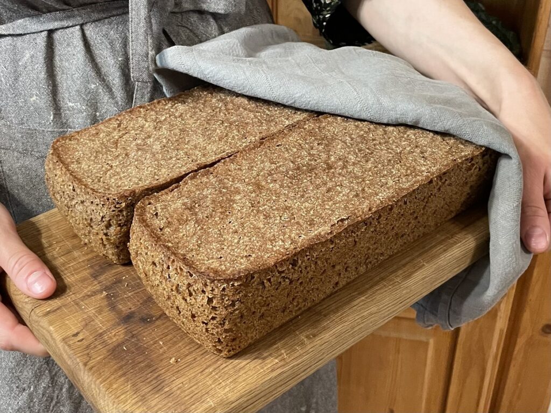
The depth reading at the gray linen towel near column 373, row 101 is 715 millimetres.
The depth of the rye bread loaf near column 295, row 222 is 627 millimetres.
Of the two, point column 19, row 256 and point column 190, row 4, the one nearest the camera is point column 19, row 256.
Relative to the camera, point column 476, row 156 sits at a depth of 710 millimetres.
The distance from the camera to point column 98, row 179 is 663 millimetres.
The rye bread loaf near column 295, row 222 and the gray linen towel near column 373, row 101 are 151 millimetres apart.
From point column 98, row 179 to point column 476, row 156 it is 315 millimetres.
